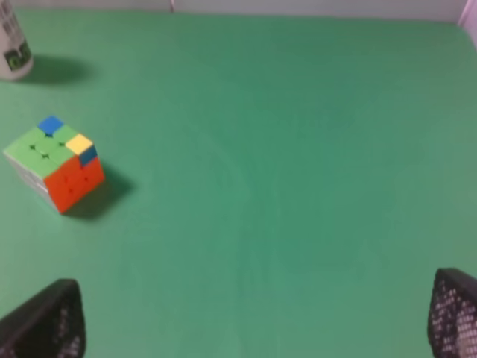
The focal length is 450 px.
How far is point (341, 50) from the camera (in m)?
0.607
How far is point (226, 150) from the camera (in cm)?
49.0
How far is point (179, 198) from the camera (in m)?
0.449
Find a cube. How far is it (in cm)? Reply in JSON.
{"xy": [55, 159], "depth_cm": 39.9}
